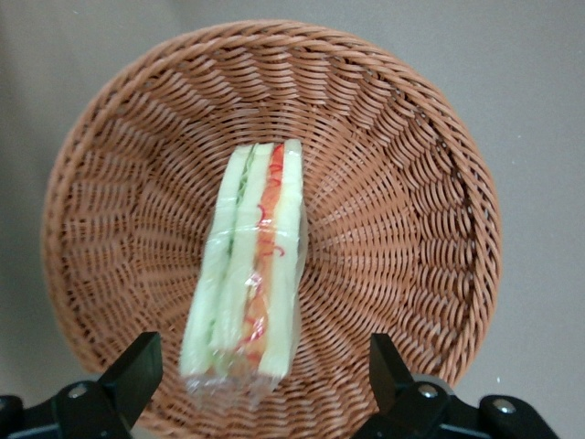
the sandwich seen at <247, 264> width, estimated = 5.3 centimeters
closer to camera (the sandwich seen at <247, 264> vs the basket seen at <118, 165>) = the sandwich
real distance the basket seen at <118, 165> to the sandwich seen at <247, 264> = 13.4 centimeters
